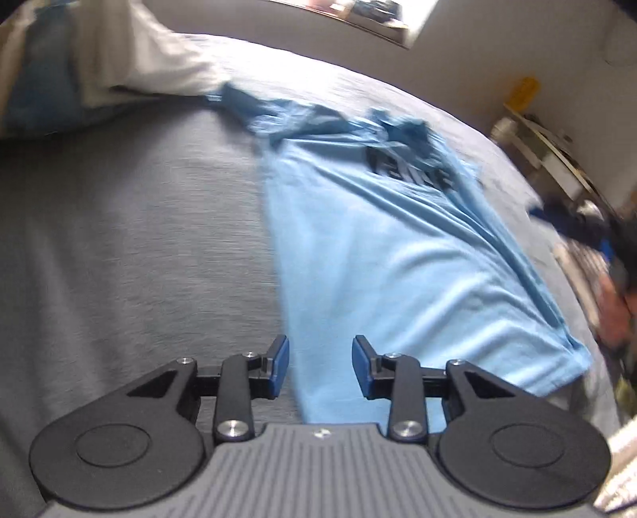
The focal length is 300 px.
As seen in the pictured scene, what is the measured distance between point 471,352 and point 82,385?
0.313 metres

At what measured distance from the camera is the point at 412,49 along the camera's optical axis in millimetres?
1201

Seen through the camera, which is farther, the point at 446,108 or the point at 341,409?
the point at 446,108

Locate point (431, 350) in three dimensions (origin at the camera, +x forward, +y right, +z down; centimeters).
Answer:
(23.6, 9.3, 6.9)

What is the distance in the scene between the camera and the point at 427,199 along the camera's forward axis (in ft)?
1.245

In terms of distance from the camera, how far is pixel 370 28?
1200 mm

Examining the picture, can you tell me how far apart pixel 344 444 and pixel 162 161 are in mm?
289

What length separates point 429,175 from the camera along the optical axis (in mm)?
439

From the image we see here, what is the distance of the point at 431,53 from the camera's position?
120.8cm

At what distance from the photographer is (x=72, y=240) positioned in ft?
0.541

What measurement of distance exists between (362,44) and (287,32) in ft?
1.289

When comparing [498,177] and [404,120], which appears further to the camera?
[498,177]

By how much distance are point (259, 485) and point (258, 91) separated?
51.7 cm

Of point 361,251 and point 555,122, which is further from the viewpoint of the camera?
point 555,122

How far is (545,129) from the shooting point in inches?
47.87

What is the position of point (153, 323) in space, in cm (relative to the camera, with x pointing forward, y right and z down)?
(16.4, -10.8, 3.4)

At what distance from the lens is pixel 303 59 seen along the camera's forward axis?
667 mm

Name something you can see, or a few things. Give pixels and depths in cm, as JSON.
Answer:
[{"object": "grey bed", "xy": [119, 239], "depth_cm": 18.4}]
